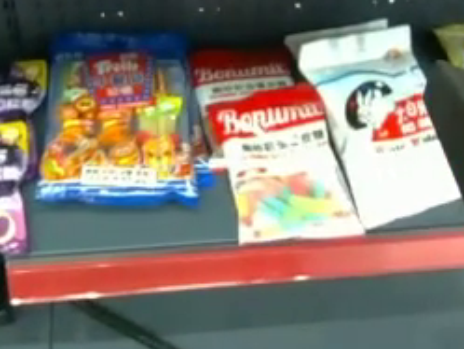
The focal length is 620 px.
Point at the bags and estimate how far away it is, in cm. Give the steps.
Location: (110, 116)
Opposite edges: (45, 118), (191, 118)
Span in the image = 191 - 45 = 146 px
Physical span: about 15.6 cm
Distance from the camera = focal length * physical span / span in the image = 620 * 15.6 / 146 = 66.2 cm
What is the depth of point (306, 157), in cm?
62.9
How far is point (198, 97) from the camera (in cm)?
70.8
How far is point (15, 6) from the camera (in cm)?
71.8
